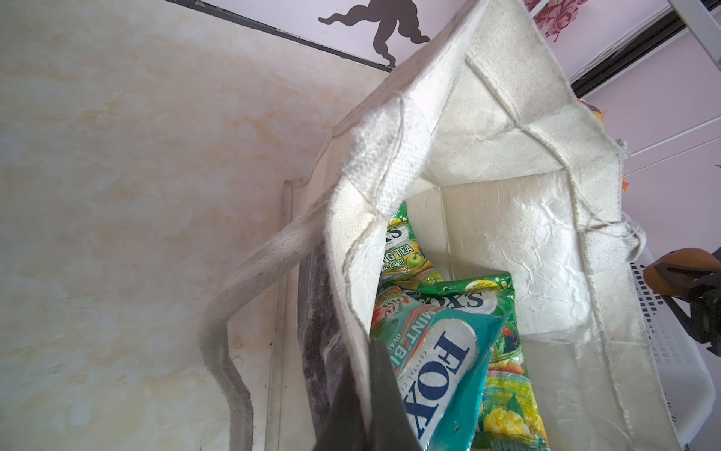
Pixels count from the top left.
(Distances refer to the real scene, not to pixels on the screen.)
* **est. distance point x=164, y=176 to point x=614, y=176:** 17 in
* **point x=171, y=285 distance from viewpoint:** 11 in
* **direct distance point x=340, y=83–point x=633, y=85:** 29 in
